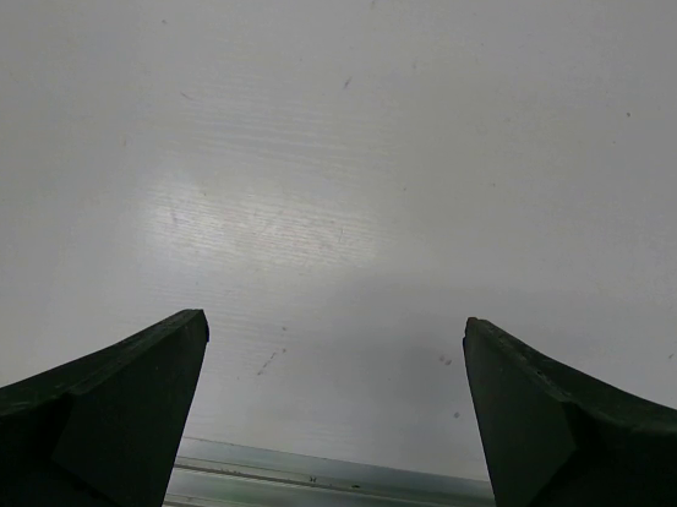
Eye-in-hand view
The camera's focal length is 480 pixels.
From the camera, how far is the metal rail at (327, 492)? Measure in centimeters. Approximately 35.3 cm
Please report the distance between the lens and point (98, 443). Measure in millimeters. Approximately 88 mm
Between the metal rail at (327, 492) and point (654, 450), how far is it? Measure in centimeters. Approximately 33.9 cm
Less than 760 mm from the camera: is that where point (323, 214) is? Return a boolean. True
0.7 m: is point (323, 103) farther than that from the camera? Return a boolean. False
